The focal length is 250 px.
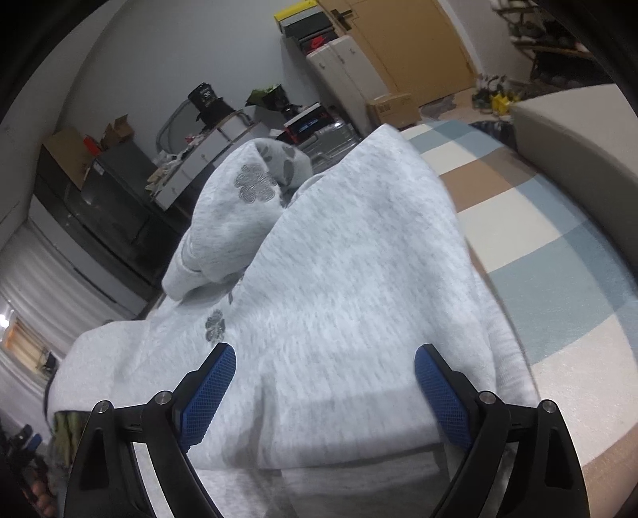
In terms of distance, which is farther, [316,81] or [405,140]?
[316,81]

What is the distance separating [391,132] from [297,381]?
0.707ft

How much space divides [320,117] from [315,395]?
1241mm

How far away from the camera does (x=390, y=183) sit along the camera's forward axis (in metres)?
0.166

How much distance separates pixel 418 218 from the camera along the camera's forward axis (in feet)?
0.455

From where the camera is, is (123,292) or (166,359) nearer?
(166,359)

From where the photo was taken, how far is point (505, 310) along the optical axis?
0.310ft

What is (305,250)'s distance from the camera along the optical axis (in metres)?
0.197

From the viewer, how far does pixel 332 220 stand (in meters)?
0.190

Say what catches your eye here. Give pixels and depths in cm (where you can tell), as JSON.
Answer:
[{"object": "wooden door", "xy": [403, 44]}, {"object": "light grey hoodie", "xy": [343, 279], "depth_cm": 17.2}, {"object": "checked rug", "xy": [566, 255]}]

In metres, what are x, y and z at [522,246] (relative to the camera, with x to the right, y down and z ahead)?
(0.110, -0.016, 0.106)

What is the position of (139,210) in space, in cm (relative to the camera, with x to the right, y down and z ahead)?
(-155.2, -53.2, 157.7)

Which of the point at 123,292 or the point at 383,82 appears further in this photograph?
the point at 123,292

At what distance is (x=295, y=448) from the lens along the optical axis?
106 mm

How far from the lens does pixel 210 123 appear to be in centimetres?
125.1

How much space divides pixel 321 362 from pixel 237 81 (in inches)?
79.34

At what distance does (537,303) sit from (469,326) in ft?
0.127

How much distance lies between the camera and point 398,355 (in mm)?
117
